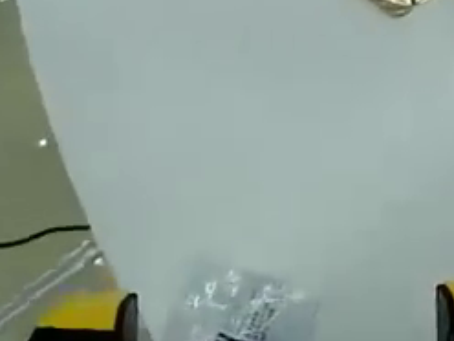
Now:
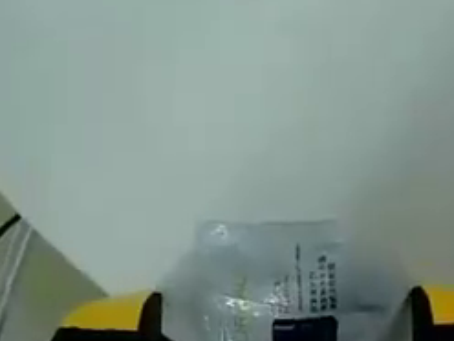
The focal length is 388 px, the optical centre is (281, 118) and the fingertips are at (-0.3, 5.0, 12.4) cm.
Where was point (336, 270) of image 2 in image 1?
[274, 314]
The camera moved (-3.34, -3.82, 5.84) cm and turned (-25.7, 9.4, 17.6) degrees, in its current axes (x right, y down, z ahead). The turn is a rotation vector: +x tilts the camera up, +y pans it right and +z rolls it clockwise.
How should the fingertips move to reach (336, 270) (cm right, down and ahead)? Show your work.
Match in image 1: (274, 314)
Lens distortion: too large to triangulate
Estimated depth ≈ 12.2 cm
Right of the camera ≈ 1.8 cm
Down from the camera ≈ 5.1 cm
Offset = (right, down, depth) - fingertips = (1.8, 5.1, 12.2) - (-0.3, 5.0, 12.4) = (2.1, 0.1, -0.2) cm
Between the fingers? maybe
